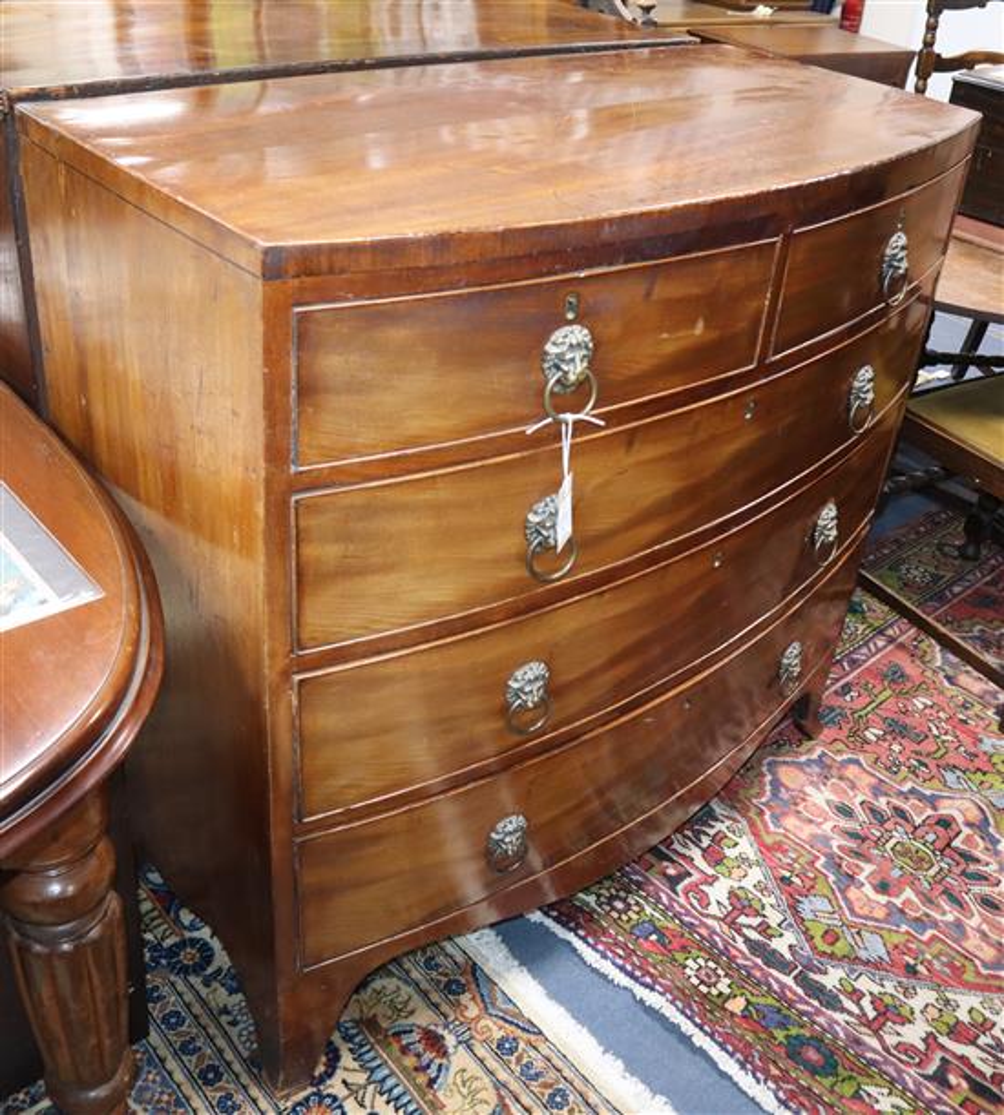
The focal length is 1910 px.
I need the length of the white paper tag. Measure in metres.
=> 0.06
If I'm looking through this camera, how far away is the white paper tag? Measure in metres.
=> 1.45
